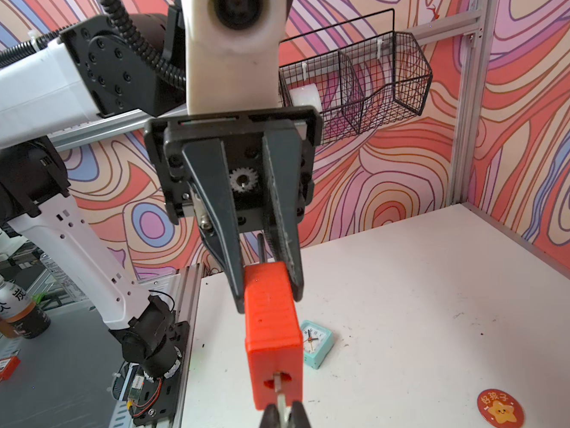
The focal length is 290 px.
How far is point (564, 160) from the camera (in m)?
0.52
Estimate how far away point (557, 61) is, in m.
0.49
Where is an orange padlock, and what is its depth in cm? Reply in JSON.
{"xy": [272, 326], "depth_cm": 10.4}
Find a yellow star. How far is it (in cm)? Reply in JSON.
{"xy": [501, 411], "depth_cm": 37.5}
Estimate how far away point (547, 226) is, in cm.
57.3
